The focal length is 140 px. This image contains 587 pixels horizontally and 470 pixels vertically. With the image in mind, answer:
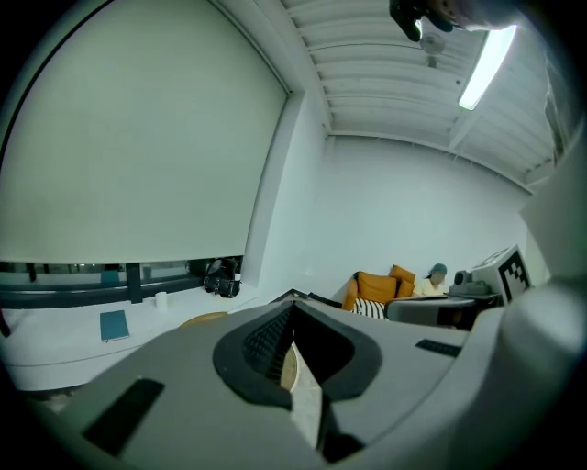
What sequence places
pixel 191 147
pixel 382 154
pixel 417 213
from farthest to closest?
pixel 382 154
pixel 417 213
pixel 191 147

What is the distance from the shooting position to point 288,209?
143.7cm

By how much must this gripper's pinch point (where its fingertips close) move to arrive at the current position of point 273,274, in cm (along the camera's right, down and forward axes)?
(-21.0, 37.7, 137.5)

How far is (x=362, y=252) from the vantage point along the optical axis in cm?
181.2

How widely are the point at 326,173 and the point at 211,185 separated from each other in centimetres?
174.0

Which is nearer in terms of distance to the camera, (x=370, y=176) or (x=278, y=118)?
(x=278, y=118)

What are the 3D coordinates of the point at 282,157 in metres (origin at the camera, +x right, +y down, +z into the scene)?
(-0.086, -0.724, 1.191)

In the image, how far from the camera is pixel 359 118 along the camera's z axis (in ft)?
5.390

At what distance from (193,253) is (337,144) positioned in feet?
7.970

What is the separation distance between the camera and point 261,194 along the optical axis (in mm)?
1257

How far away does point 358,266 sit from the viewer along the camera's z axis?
1.831 metres

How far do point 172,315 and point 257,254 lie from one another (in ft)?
2.675

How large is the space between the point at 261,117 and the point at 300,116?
1.449 ft

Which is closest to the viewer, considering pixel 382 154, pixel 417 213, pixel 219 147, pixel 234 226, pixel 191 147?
pixel 191 147

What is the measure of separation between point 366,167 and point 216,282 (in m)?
2.323

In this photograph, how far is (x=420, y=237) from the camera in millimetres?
1493

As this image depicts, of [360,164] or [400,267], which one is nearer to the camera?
[400,267]

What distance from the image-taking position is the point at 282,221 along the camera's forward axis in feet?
4.591

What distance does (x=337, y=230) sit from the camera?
1958mm

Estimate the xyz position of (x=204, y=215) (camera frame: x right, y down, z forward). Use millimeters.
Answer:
(-587, -133, 840)

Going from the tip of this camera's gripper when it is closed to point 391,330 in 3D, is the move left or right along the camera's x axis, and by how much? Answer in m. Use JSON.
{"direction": "right", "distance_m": 0.041}

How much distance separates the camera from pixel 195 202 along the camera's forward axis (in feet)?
2.499

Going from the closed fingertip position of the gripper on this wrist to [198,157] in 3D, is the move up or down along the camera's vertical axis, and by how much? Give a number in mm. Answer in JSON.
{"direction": "up", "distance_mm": 530}

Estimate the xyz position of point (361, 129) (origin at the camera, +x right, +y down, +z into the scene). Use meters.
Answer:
(1.076, -1.626, 1.705)

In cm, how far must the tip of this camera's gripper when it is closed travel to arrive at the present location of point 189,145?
97.9

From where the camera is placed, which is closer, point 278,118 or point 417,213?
point 278,118

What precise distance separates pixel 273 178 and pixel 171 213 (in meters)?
0.870
